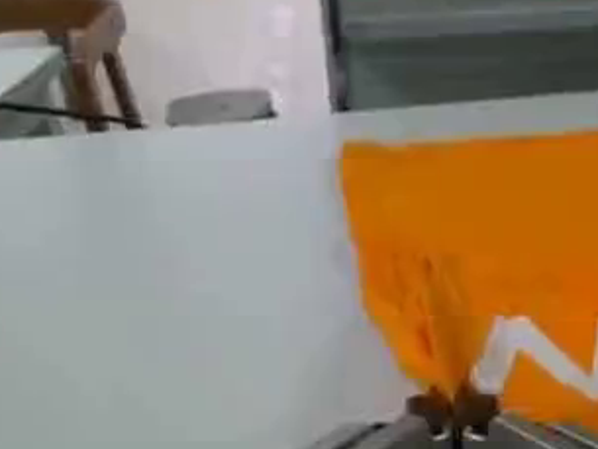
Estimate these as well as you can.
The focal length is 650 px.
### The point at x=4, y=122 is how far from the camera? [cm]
70.0

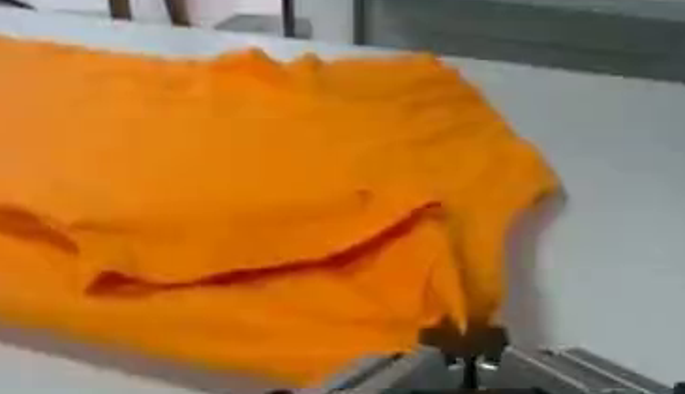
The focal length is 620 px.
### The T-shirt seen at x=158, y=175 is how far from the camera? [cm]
38.2

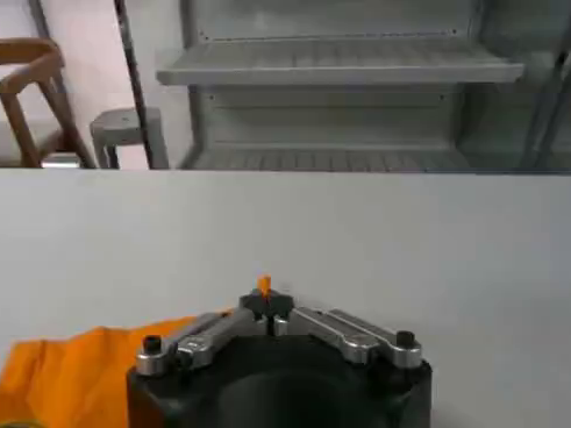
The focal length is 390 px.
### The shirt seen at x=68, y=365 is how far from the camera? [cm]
17.9

